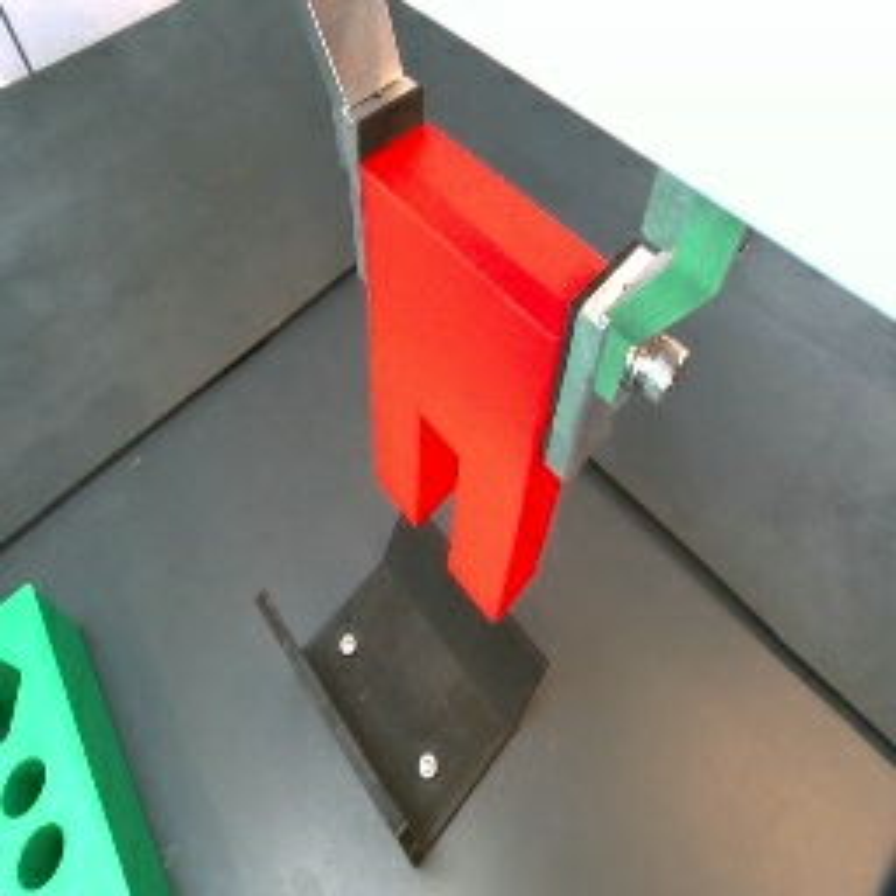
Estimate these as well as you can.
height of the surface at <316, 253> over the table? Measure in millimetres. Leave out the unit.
25
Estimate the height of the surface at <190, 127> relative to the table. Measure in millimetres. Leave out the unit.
112
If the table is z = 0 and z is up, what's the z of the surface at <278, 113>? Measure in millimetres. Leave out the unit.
97
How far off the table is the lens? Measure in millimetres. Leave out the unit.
336
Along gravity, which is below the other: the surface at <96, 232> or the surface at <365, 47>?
surface at <96, 232>
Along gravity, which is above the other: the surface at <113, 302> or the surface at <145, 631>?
surface at <113, 302>
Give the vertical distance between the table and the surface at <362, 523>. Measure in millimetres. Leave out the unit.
0
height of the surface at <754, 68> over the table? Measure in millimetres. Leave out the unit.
304
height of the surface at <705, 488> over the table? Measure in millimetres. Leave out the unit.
32
